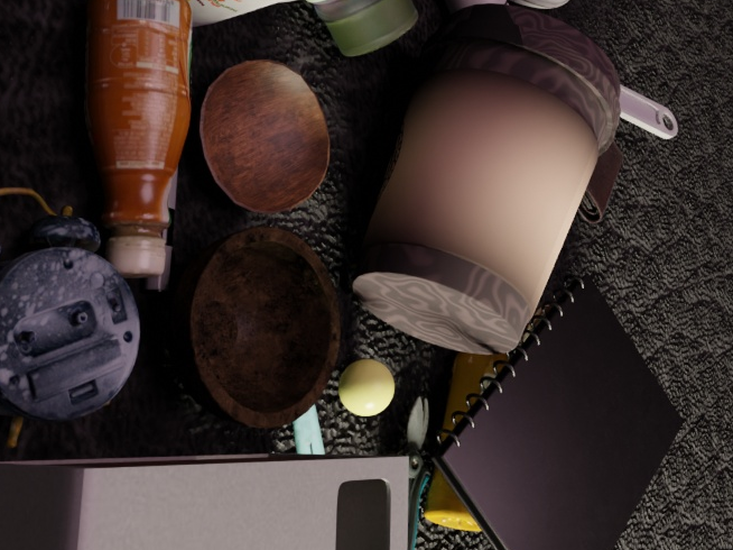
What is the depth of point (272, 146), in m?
0.68
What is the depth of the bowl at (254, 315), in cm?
63.9
